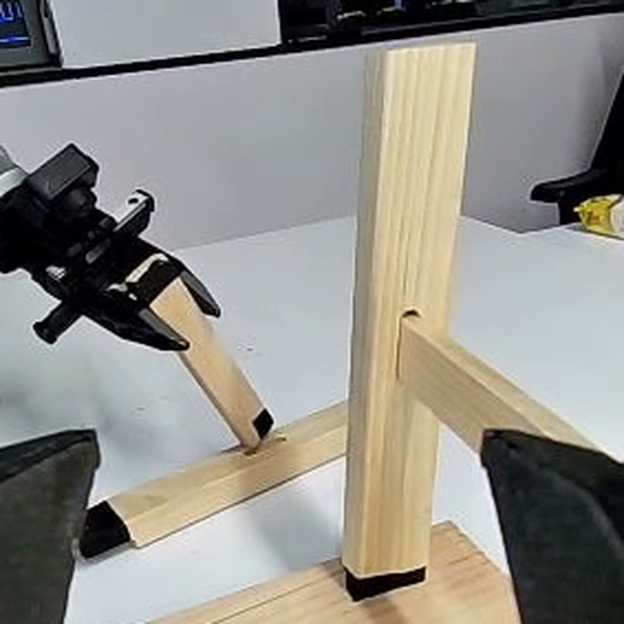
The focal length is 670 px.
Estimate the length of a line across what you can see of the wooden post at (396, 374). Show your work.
True span ≈ 21.5 cm
Edge pixels: (380, 591), (422, 48)
Span in pixels = sqrt((422 - 380)^2 + (591 - 48)^2) = 545 px
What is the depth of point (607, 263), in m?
0.702
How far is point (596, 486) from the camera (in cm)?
7.7
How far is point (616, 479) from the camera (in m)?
0.078
